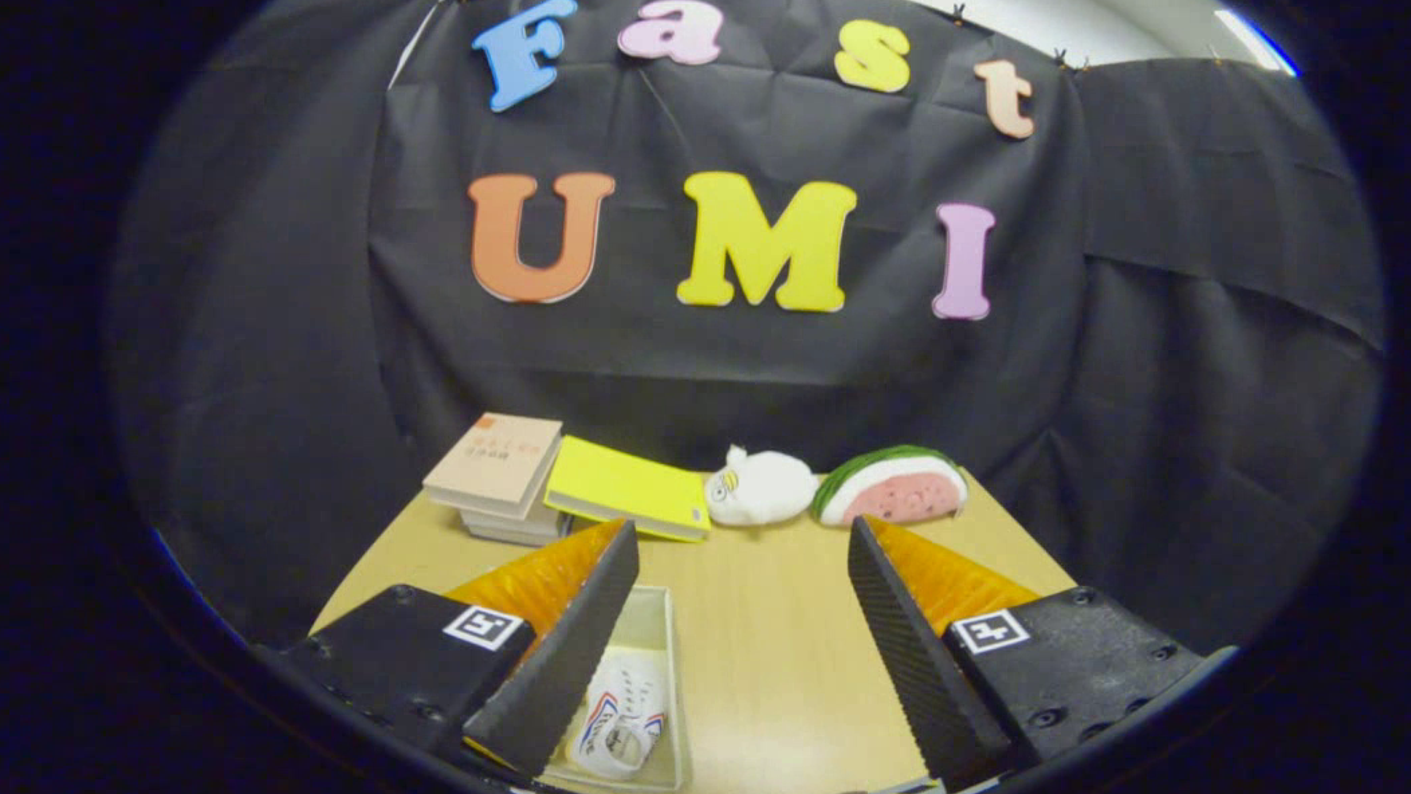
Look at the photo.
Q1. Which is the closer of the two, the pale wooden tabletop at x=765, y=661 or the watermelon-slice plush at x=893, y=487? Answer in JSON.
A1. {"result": "pale wooden tabletop"}

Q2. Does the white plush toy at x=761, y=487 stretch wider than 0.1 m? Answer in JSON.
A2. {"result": true}

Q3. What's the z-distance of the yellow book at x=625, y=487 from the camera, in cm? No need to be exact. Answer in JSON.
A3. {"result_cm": 62}

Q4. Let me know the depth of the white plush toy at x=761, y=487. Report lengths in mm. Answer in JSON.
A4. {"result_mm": 678}

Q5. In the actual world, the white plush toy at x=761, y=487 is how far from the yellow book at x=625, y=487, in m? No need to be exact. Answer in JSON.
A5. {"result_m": 0.22}

